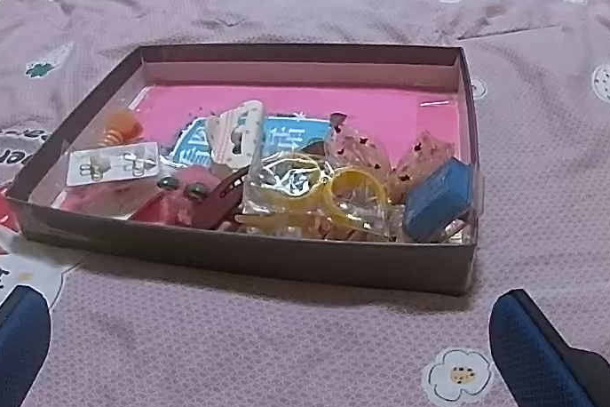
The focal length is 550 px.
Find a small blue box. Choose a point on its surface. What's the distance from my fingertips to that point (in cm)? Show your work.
Where the fingertips would meet: pixel (274, 293), depth ≈ 12.9 cm
Small blue box: pixel (439, 198), depth ≈ 27.5 cm
Forward = object depth - fingertip depth = 27.5 - 12.9 = 14.6 cm
Right of the fingertips ≈ 8.8 cm
Down from the fingertips ≈ -0.8 cm
Distance = √(forward² + right² + down²) = √(14.6² + 8.8² + (-0.8)²) = 17.1 cm
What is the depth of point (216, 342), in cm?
27.0
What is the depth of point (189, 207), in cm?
34.1
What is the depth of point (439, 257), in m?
0.27
